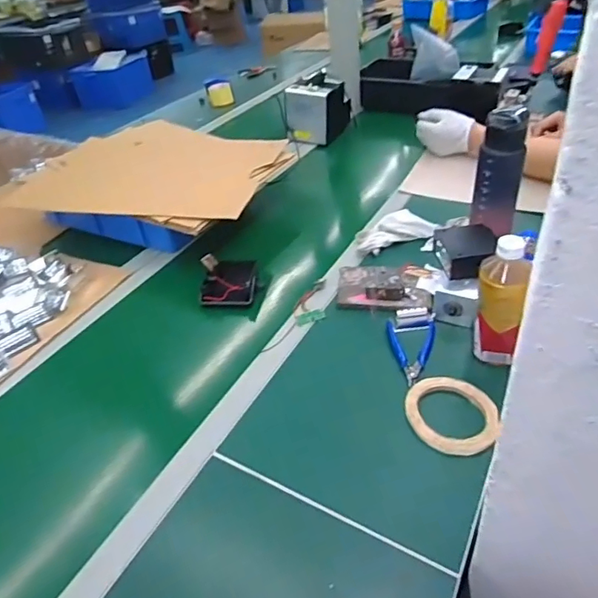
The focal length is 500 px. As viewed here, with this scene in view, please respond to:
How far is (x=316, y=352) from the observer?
0.75 m

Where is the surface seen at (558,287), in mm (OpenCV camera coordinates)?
(151, -8, 292)

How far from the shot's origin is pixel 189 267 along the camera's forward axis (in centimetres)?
99.8

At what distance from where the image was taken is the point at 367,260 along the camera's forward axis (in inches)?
36.66

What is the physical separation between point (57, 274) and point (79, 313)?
0.12 meters

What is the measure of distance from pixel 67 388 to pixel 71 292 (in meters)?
0.17

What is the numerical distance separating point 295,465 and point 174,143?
80.3cm

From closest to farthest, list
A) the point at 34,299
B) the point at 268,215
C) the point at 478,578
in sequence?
the point at 478,578 → the point at 34,299 → the point at 268,215

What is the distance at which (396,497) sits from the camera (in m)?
0.68

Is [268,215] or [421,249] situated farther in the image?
[268,215]

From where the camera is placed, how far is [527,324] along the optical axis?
31.9 centimetres

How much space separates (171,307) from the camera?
1.01m

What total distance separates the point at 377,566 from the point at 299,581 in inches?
3.26

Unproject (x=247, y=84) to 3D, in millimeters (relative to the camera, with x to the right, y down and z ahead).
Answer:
(-206, -874, 1953)

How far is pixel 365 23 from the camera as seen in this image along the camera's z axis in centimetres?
234.0

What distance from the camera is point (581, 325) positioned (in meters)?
0.30

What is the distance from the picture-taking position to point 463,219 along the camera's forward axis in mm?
921

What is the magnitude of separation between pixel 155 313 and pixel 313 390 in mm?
417

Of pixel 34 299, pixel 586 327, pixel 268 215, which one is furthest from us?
pixel 268 215

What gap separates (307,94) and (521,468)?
1.10 meters

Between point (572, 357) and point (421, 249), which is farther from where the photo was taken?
point (421, 249)

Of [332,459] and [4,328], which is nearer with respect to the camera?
[332,459]

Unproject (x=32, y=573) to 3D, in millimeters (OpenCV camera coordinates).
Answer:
(-418, 428, 814)
